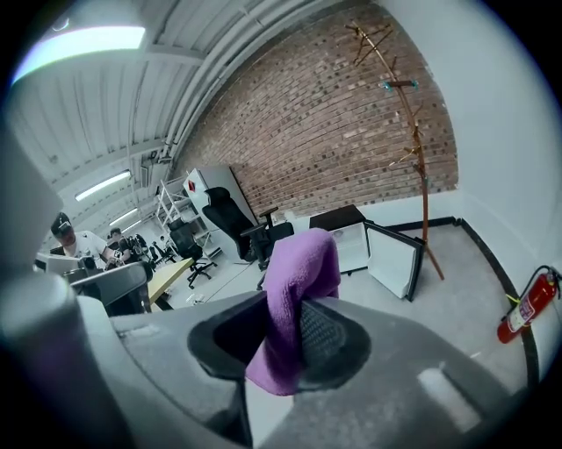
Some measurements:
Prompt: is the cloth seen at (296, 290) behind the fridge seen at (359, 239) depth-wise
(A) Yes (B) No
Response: (B) No

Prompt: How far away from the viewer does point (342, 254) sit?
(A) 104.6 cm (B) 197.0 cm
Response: (A) 104.6 cm

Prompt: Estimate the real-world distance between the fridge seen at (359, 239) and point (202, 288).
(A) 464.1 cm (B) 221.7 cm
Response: (B) 221.7 cm

